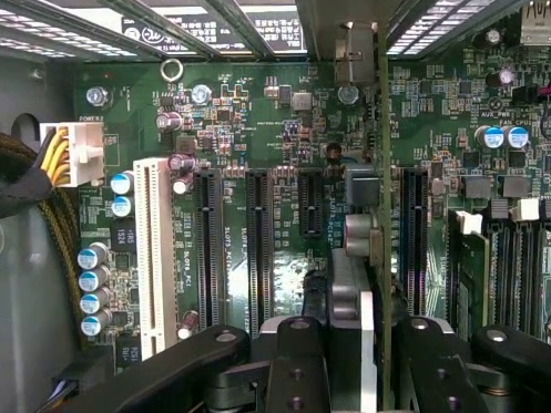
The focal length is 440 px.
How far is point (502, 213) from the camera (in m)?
0.16
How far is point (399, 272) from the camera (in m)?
0.18
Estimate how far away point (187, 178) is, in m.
0.17
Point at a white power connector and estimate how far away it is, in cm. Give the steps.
Location: (85, 135)
Endpoints: (72, 122), (72, 186)
Span in pixels = 186 - 122 = 64 px
Real span ≈ 2.3 cm
Distance from the camera = focal length · real span / span in pixels = 440 · 2.3 / 64 = 15.8 cm
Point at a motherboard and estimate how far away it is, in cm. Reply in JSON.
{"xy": [537, 216], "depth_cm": 15.9}
